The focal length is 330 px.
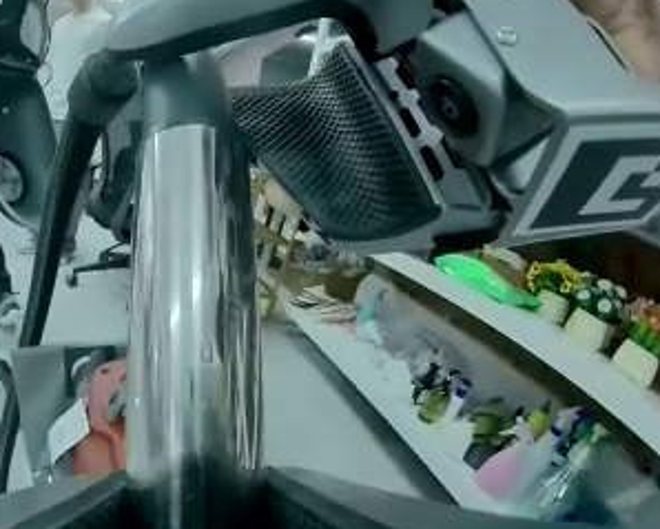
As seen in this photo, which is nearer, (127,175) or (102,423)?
(102,423)

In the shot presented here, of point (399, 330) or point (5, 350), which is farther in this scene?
point (399, 330)

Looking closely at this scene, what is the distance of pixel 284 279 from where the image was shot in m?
1.727

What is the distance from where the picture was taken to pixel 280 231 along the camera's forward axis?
66.70 inches

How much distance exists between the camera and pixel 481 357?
144.1 cm

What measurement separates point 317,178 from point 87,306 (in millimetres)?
1487

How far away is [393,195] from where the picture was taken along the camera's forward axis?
4.92 inches

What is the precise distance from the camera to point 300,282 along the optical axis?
1.654 metres

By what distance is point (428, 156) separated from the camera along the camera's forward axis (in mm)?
127

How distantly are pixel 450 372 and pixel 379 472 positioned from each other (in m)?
0.375

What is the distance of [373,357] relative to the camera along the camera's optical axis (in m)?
1.289

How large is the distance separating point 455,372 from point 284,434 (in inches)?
22.10

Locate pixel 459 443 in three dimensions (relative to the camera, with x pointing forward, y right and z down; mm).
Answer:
(937, 403, 490)

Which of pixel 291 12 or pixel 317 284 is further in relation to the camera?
pixel 317 284

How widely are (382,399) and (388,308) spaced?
575 millimetres

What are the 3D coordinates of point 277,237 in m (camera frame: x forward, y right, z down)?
(1.617, -0.240, -0.129)

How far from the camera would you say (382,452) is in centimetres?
108.0

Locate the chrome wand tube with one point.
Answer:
(187, 322)
